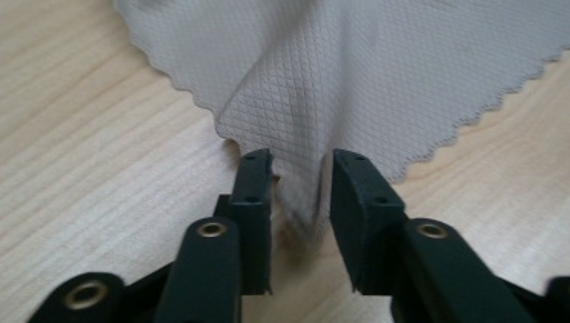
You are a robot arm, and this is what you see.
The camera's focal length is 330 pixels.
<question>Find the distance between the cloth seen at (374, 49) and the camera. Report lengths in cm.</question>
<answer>15.6 cm.</answer>
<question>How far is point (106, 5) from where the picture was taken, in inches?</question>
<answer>6.4 in.</answer>
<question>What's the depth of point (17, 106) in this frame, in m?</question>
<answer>0.138 m.</answer>
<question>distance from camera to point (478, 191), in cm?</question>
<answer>13.1 cm.</answer>
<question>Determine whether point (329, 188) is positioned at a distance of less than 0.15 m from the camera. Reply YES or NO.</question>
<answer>YES.</answer>
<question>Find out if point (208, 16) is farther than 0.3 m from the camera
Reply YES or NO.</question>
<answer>NO.</answer>
